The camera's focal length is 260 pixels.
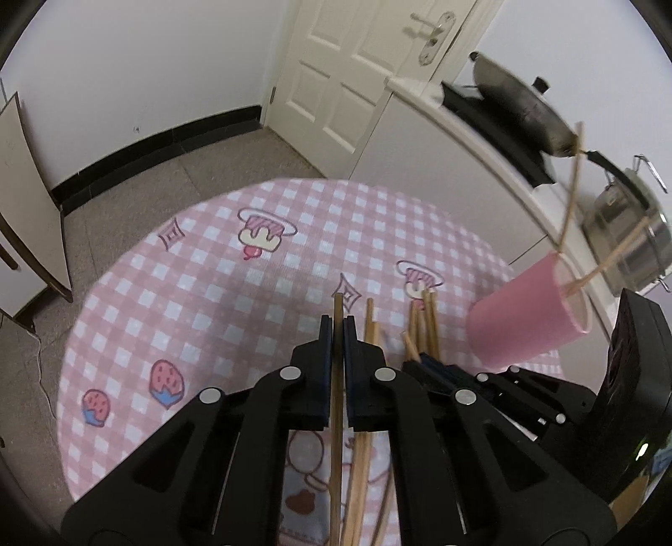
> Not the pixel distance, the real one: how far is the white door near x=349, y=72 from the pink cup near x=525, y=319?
1.148 m.
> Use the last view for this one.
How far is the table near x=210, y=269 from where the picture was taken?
0.181 m.
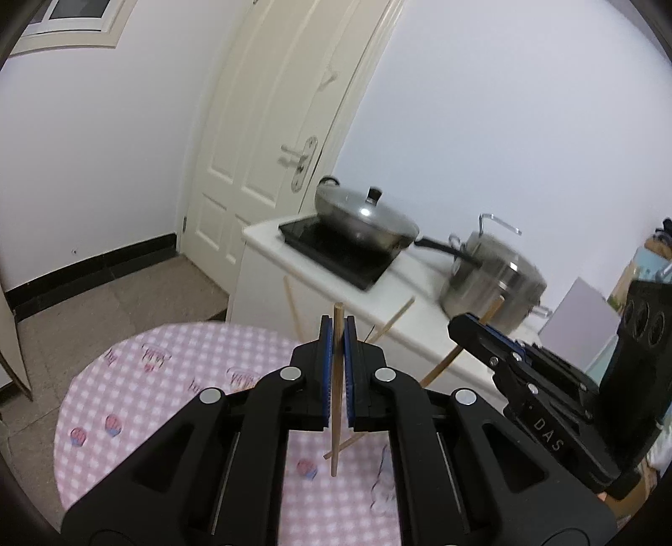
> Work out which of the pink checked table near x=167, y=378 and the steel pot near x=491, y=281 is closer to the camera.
The pink checked table.
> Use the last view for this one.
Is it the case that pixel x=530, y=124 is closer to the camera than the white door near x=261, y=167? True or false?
True.
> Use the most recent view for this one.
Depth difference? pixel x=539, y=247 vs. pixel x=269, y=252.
0.131 m.
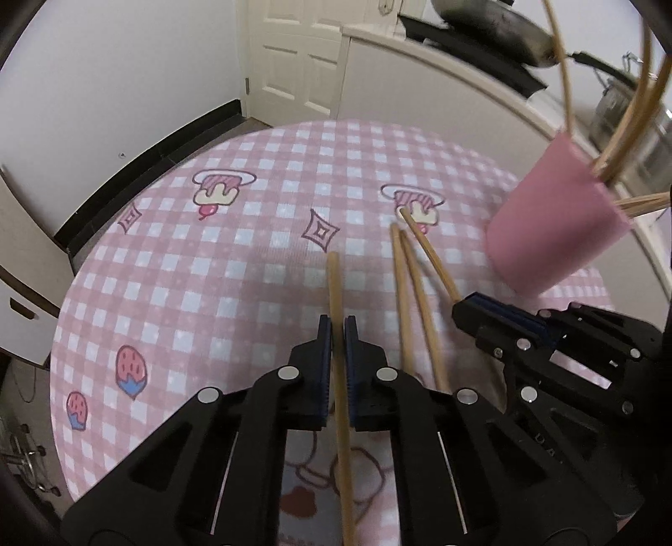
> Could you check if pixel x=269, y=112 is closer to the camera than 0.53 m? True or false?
False.
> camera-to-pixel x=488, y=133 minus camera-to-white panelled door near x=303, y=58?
-0.584 m.
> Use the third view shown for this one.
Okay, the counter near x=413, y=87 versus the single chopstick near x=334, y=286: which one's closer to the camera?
The single chopstick.
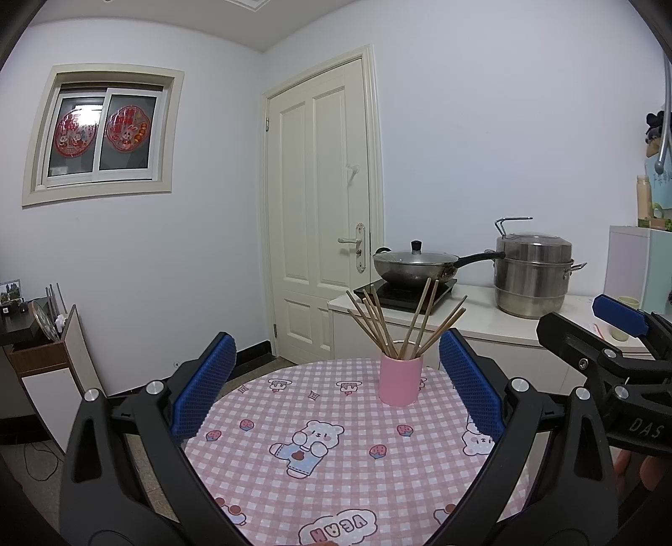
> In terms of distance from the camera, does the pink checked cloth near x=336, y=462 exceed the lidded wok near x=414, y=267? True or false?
False.
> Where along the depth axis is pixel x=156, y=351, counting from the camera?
1.255 m.
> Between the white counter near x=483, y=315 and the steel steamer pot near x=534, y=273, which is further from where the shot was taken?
The white counter.
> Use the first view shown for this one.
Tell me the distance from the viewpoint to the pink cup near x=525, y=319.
0.167 m.
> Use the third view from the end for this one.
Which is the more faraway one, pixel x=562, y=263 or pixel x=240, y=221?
Pixel x=240, y=221.
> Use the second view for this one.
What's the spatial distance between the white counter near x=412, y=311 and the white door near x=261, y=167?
0.947 m.
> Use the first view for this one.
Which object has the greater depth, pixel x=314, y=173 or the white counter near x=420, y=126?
Pixel x=314, y=173.
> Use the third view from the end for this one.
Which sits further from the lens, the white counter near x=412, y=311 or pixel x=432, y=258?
Pixel x=432, y=258.
